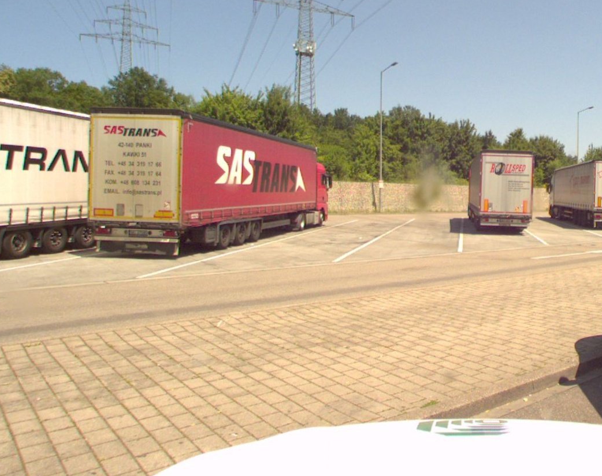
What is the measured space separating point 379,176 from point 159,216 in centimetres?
3741

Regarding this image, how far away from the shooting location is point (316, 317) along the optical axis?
24.1 ft

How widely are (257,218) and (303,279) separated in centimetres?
1002

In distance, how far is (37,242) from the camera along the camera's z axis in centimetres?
1795

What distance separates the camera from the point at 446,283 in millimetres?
10430

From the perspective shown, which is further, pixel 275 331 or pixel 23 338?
pixel 23 338

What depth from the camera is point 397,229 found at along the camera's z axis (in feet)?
94.1

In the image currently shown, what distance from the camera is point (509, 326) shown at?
6.29 m

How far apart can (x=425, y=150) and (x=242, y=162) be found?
38499 mm

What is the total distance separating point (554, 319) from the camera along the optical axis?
6.43m

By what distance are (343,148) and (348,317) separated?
45594 mm

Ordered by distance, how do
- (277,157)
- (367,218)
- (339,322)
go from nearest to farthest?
1. (339,322)
2. (277,157)
3. (367,218)

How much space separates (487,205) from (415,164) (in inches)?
1107

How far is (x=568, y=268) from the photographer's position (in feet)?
35.8

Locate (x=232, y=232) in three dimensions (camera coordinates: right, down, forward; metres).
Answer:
(-2.01, -0.22, 20.03)

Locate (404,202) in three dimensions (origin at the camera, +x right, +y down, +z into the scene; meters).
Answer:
(9.55, -3.15, 50.20)

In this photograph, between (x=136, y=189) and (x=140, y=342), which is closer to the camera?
(x=140, y=342)

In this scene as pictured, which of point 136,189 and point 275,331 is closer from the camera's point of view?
point 275,331

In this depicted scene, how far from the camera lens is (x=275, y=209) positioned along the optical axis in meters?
23.5

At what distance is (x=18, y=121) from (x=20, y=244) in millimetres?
3207

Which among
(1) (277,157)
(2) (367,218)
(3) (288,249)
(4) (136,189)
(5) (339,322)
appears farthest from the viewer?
(2) (367,218)

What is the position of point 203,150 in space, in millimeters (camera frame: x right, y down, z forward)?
(-2582, -2534, 17549)

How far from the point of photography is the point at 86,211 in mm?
19643
